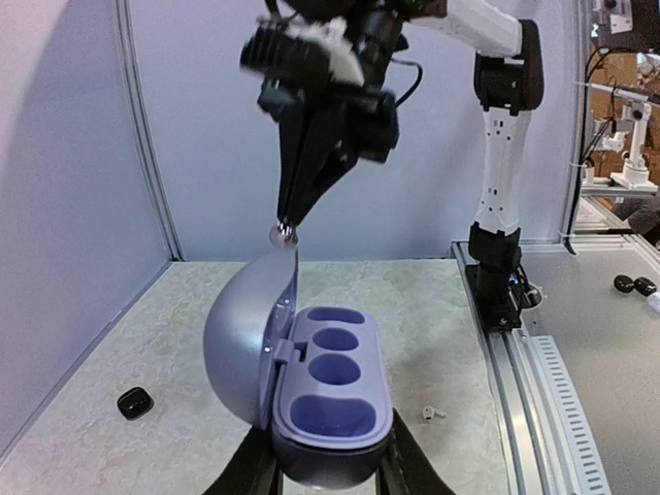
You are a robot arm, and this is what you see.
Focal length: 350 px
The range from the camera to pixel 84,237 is 60.8 centimetres.
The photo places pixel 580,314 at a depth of 51.2 centimetres.
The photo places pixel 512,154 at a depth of 44.4 centimetres.
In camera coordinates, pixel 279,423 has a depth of 6.7 centimetres.
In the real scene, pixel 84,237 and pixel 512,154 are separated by 79.3 centimetres, point to point.
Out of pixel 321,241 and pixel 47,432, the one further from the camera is pixel 321,241.
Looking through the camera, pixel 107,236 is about 67.9 centimetres away.
